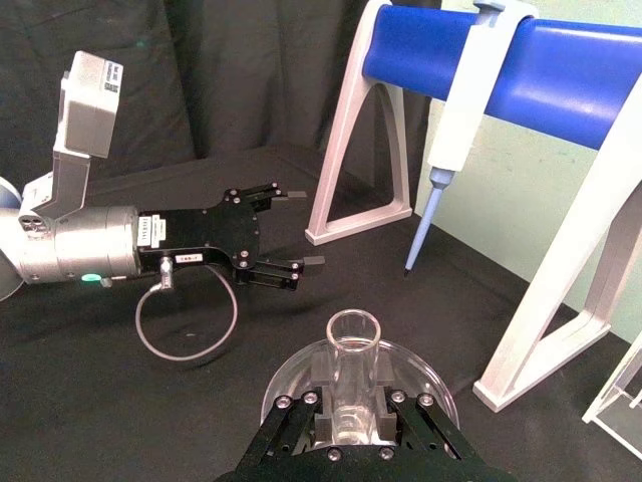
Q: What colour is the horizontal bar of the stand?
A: The horizontal bar is blue.
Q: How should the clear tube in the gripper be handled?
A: Hold it upright with a gentle but steady grip, since it looks like glass and could break.
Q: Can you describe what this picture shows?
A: A gripper holds a clear glass tube over a round transparent dish on a black-covered table, with another robot arm on the left and a pipette hanging from a stand on the right.
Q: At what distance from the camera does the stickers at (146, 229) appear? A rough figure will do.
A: around 32 centimetres
